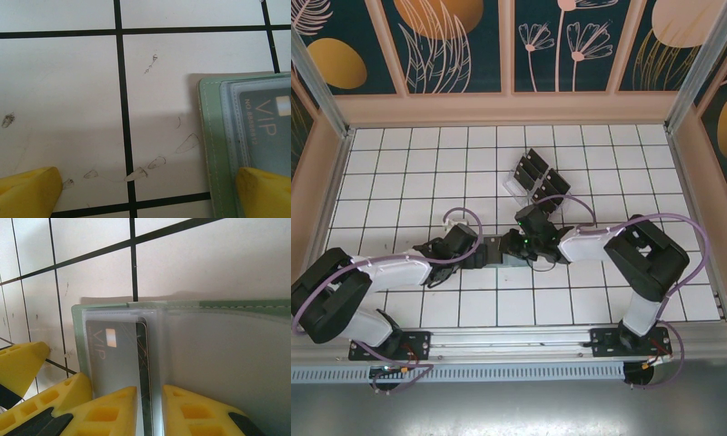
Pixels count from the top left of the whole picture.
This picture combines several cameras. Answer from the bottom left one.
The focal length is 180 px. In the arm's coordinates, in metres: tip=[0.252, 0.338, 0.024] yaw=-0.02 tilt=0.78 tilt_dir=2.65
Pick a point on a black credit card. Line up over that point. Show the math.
Black credit card: pixel (113, 354)
Spot straight below the gripper: (159, 388)
Error right in the picture ≈ -0.033 m
Error up in the picture ≈ 0.015 m
Picture right, in the arm's axes = (cos(yaw), sin(yaw)) = (cos(-0.02), sin(-0.02)) = (1.000, -0.020)
Picture up, in the arm's axes = (-sin(yaw), cos(yaw)) = (0.020, 1.000)
Move = error right * picture right + error up * picture up = -0.033 * (1.000, -0.020) + 0.015 * (0.020, 1.000) = (-0.033, 0.016) m
New position = tip + move = (0.252, 0.338) + (-0.033, 0.016) = (0.219, 0.354) m
Distance to move = sqrt((-0.033)^2 + 0.016^2) = 0.037 m
Already lined up (within 0.02 m)? 0.037 >= 0.02, so no
